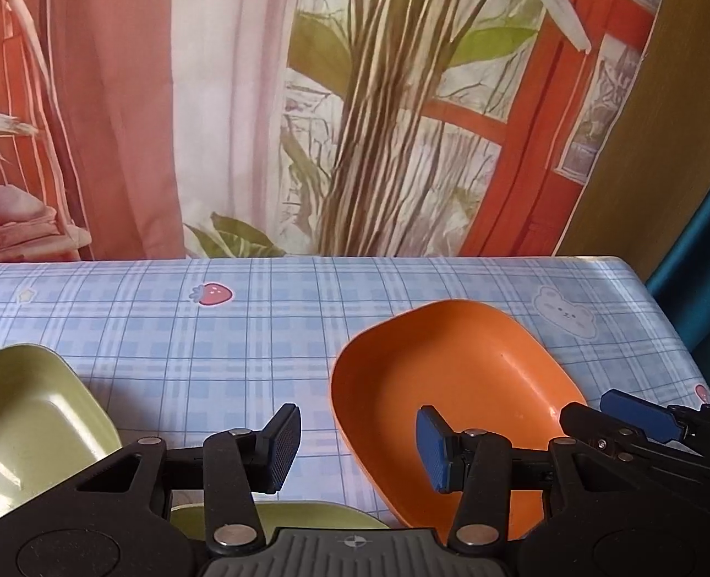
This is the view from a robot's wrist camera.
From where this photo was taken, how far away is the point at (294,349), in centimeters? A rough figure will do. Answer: The camera is 25 cm from the point at (294,349).
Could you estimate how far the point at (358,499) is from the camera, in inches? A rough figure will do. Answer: It's roughly 7 in from the lens.
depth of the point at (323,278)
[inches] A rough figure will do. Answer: It's roughly 12 in from the lens.
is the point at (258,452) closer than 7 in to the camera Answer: Yes
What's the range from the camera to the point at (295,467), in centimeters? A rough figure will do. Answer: 20 cm, roughly.
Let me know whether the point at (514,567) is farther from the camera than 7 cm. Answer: No
